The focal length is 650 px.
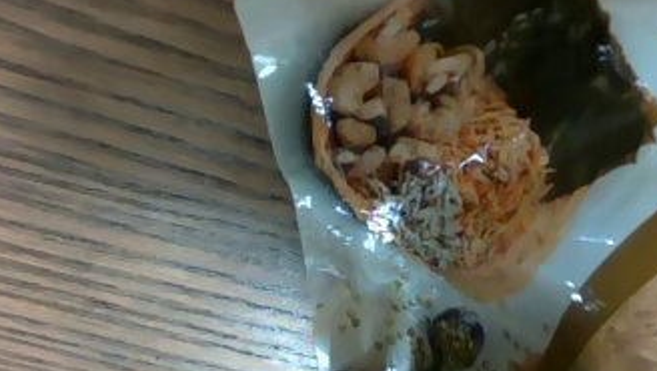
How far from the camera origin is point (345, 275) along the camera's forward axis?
3.39 inches

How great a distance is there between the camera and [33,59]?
0.081 meters

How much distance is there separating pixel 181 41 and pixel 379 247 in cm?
3.4

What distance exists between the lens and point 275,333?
99 mm

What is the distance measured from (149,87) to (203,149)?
1.0 centimetres

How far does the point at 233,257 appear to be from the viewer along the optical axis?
0.305ft

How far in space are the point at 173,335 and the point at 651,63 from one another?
0.252 feet

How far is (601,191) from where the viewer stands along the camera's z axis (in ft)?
0.248

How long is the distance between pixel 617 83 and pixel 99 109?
0.204 ft

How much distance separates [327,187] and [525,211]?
2.4 cm

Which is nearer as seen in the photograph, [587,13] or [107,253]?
[587,13]

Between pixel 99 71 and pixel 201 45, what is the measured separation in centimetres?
1.4

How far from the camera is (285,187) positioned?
8.6 cm

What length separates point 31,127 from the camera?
86mm

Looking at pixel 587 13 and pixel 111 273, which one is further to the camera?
pixel 111 273

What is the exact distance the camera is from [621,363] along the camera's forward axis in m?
0.088

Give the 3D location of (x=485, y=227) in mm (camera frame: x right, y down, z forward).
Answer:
(19, 5, 77)

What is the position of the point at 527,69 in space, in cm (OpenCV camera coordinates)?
(2.2, -1.3, 7.0)

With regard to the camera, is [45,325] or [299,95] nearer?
[299,95]

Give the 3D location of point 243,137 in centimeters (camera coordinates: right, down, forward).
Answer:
(-1.1, -0.6, 8.3)

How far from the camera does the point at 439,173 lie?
7.5 cm
